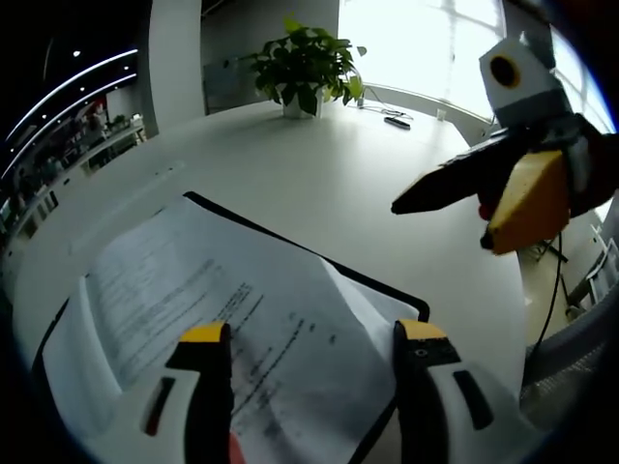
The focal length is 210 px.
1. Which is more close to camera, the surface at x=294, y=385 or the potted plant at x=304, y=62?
The surface at x=294, y=385.
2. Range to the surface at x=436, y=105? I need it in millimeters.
1410 millimeters.
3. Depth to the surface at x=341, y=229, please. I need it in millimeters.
200 millimeters.
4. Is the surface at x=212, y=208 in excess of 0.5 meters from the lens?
No.
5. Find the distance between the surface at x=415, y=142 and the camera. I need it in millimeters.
469 millimeters.
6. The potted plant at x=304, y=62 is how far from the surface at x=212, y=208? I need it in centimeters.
50.6 centimeters.
